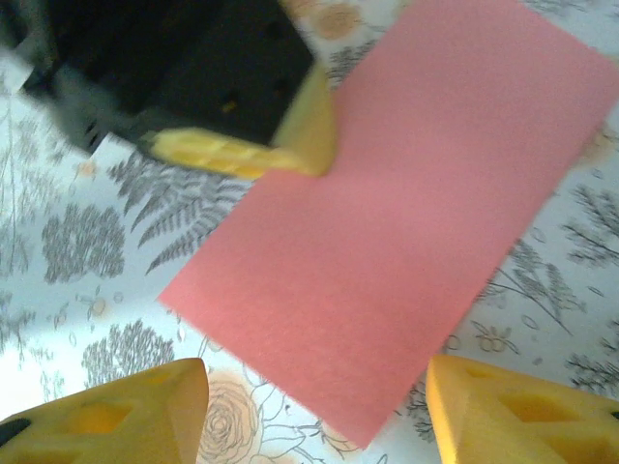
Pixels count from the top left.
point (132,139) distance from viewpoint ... 11.9 cm
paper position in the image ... (406,203)
